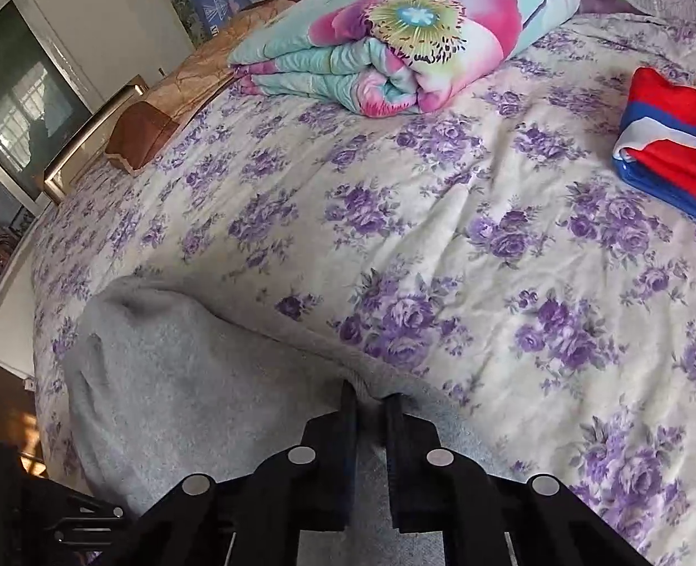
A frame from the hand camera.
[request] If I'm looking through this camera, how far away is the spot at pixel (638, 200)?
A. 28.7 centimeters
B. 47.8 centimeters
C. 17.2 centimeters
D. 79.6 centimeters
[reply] C. 17.2 centimeters
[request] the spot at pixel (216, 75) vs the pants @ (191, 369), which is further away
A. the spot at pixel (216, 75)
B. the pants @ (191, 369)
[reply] A. the spot at pixel (216, 75)
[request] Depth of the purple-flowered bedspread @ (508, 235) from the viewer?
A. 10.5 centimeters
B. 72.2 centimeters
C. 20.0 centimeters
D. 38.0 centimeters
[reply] C. 20.0 centimeters
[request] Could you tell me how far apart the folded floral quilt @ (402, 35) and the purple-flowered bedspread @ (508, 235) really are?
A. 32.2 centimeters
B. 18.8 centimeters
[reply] B. 18.8 centimeters
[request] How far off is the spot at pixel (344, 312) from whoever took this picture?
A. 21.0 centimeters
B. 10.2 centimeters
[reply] A. 21.0 centimeters
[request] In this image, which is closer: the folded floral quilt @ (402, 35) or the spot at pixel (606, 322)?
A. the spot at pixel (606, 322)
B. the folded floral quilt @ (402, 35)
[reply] A. the spot at pixel (606, 322)
